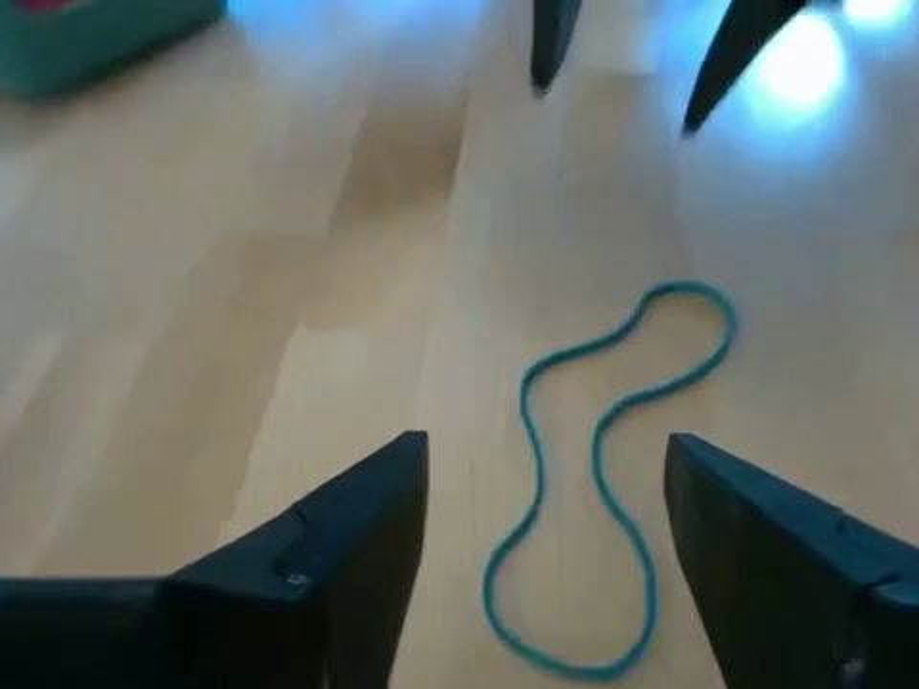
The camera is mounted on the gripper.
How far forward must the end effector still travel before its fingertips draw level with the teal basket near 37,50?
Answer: 22.1 cm.
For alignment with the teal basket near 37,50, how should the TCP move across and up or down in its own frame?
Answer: 22.6 cm left / 9.0 cm up.
